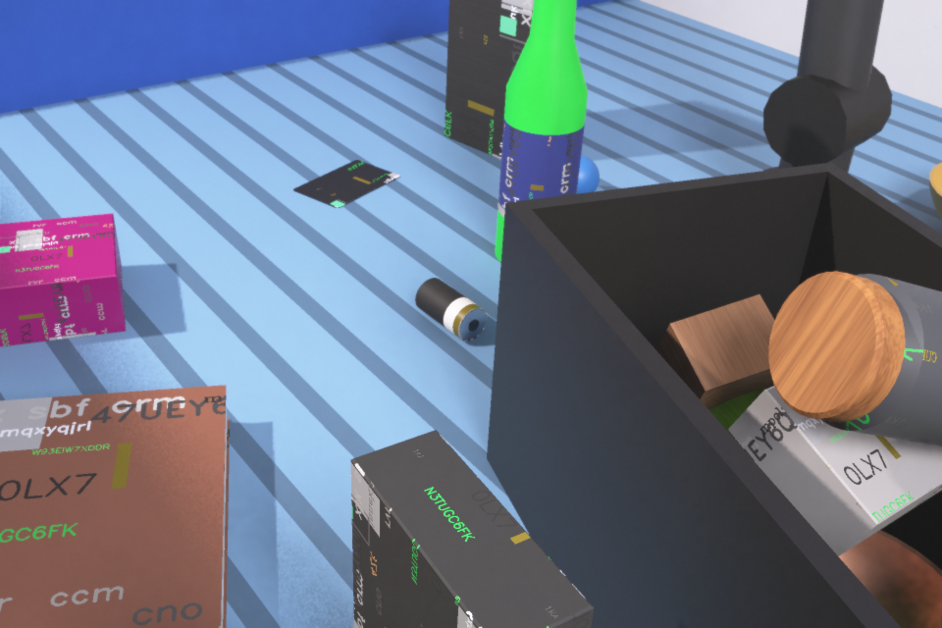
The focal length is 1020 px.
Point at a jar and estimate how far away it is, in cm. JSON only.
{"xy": [862, 355], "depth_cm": 37.5}
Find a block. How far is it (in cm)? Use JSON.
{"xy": [721, 350], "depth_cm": 47.3}
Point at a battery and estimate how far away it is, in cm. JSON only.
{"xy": [450, 309], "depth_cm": 70.4}
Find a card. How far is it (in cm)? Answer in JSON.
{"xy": [346, 183], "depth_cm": 91.0}
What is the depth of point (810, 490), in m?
0.430
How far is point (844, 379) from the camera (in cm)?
38.0
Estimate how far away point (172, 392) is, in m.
0.604
